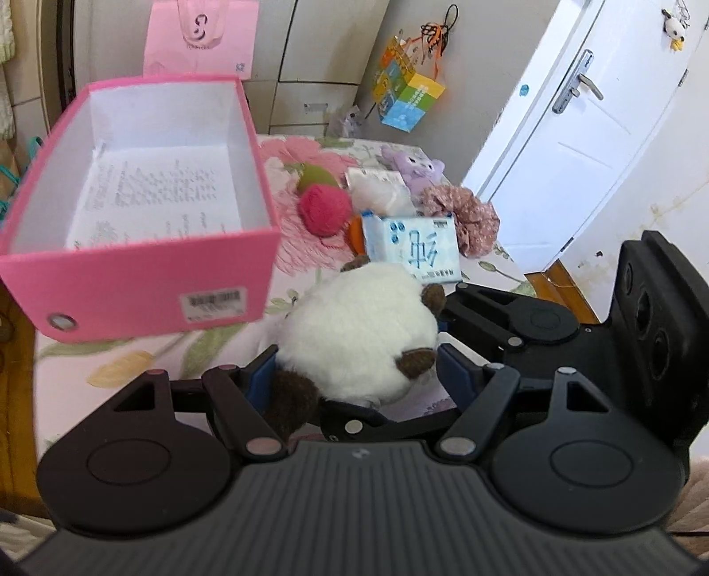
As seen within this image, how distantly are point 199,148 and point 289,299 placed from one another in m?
0.262

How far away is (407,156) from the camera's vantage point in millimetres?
472

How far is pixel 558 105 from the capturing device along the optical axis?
689 mm

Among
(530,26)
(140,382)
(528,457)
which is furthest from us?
(530,26)

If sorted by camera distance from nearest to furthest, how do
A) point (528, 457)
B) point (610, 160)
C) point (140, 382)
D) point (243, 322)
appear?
point (528, 457) → point (140, 382) → point (243, 322) → point (610, 160)

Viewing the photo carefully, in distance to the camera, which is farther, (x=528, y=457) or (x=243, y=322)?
(x=243, y=322)

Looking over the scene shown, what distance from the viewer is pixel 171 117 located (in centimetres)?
33.8

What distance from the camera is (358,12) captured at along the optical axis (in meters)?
0.893

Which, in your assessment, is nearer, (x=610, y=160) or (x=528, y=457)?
(x=528, y=457)

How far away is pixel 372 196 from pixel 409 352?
25.5 cm

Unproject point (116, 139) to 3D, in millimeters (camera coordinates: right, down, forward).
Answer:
(-316, -177, 321)

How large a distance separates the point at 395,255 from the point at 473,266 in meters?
0.140

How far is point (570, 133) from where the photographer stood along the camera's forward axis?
0.801 metres

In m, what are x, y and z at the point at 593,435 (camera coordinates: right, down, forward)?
(0.052, 0.036, 0.053)

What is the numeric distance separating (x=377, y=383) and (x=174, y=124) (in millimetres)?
406

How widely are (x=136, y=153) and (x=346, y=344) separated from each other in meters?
0.403

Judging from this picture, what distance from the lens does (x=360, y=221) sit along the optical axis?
1.141 feet

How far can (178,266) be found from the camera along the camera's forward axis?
180mm

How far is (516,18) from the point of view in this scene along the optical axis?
55.9 centimetres

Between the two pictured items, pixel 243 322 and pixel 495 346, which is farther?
pixel 243 322

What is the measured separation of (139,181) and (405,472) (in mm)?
407

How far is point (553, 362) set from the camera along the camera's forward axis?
5.41 inches

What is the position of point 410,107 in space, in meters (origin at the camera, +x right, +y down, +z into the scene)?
(0.148, -0.476, 0.847)
